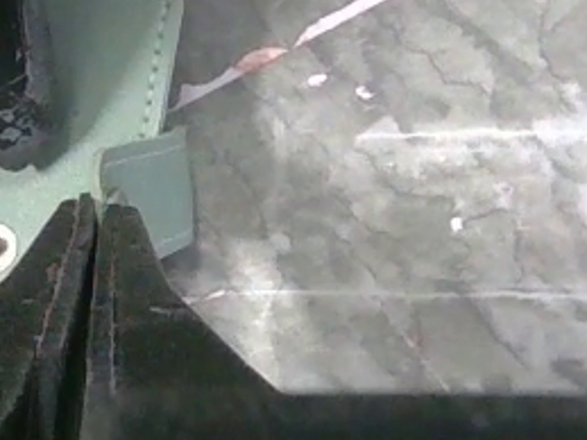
depth of pixel x=447, y=257
Use inches.
=> About 7.3 inches.
depth of pixel x=395, y=139
Use inches.
=> About 7.3 inches.
depth of pixel x=62, y=141
Use inches.
=> About 7.0 inches.
depth of pixel x=71, y=311
Use inches.
=> About 3.9 inches.
depth of pixel x=232, y=284
Use inches.
=> About 7.6 inches.
depth of pixel x=277, y=275
Use inches.
=> About 7.6 inches.
Pixel x=345, y=264 — depth? Use inches.
=> It's about 7.5 inches away.
